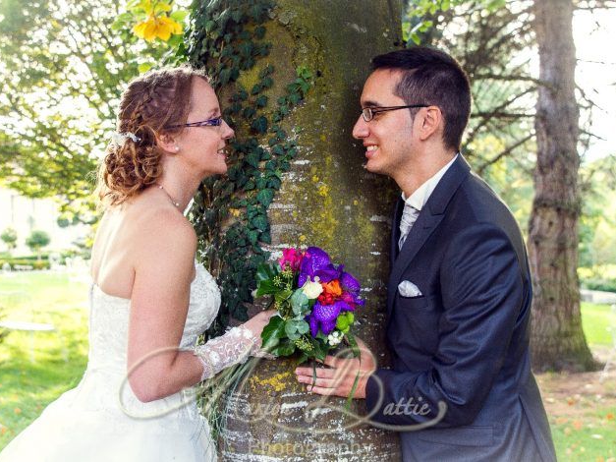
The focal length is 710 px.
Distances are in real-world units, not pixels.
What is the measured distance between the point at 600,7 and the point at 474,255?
8259 mm

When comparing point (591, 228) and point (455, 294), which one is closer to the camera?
point (455, 294)

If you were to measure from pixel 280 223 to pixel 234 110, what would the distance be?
0.57 metres

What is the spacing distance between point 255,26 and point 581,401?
805cm

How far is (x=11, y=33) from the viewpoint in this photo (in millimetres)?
9967

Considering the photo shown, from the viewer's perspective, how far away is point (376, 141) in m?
2.97

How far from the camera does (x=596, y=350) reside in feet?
43.7

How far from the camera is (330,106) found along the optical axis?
3120mm

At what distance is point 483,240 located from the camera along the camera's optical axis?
2618 millimetres

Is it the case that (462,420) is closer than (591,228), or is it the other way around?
(462,420)

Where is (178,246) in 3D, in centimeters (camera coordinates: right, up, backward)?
(-48, -6, -262)

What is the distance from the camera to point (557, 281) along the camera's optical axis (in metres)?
10.7

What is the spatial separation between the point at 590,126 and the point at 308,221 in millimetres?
8846

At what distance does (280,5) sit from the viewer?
10.4 feet

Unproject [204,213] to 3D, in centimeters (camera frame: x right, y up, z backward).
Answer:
(-50, 8, -342)

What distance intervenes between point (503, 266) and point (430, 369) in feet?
1.55

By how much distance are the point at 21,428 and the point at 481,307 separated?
24.9 feet

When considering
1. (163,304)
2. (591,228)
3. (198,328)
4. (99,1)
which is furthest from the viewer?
(591,228)

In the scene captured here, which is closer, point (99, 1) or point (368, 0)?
point (368, 0)

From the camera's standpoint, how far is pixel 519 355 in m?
2.80

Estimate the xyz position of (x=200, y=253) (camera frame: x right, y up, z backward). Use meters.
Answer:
(-0.53, -0.11, -3.48)

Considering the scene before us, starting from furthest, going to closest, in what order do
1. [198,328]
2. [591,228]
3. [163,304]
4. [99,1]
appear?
1. [591,228]
2. [99,1]
3. [198,328]
4. [163,304]

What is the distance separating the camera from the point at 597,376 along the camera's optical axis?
34.8ft
